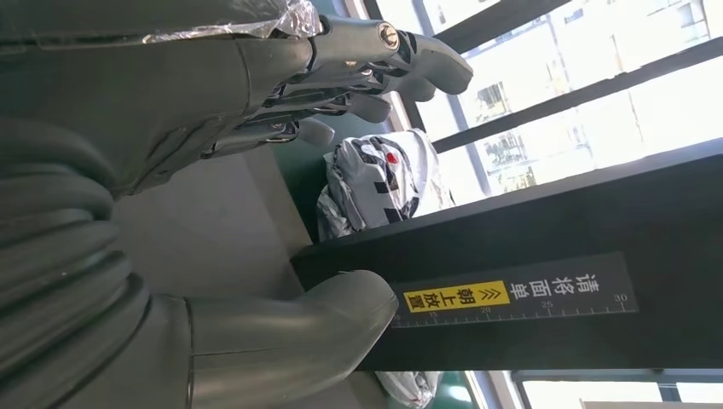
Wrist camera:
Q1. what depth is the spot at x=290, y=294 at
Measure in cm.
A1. 38.6

